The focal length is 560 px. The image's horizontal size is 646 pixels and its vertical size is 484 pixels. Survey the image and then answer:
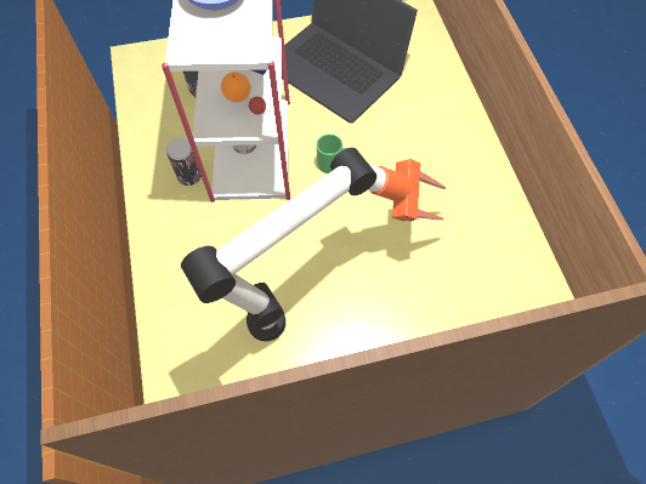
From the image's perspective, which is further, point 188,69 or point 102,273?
point 102,273

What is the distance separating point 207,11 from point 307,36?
65.9cm

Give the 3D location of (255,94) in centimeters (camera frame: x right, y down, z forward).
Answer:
(-15.7, -34.7, 132.2)

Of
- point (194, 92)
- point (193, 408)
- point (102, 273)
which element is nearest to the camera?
point (193, 408)

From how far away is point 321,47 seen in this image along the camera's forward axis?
5.613 feet

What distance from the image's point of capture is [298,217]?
1.043 meters

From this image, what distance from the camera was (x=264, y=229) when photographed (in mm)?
1007

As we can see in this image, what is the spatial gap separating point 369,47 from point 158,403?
126.0 centimetres

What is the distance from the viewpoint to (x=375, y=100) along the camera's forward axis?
1.617 meters

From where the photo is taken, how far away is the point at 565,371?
1.295 meters

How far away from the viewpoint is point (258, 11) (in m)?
1.125

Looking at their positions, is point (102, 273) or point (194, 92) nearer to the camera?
point (102, 273)

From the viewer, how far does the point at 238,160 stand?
59.44 inches

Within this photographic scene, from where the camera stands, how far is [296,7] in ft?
8.920

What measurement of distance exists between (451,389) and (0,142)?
212.1 cm

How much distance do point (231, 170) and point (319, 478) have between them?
0.982m

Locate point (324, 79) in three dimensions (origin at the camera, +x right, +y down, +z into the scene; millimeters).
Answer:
(7, -479, 1651)
